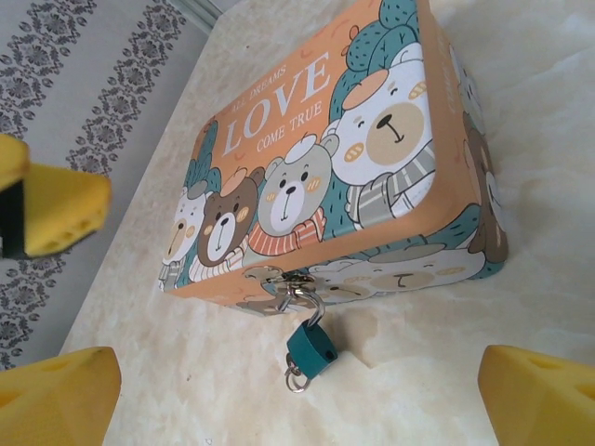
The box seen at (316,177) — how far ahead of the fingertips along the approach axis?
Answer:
about 2.8 inches
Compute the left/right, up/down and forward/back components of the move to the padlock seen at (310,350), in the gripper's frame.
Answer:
0.2 inches to the right; 2.5 inches down; 2.7 inches forward
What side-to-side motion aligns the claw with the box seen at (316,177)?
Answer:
0.3 inches to the right
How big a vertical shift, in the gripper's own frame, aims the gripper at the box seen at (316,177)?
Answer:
1.1 inches up
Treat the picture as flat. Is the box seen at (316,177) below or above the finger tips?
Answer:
above
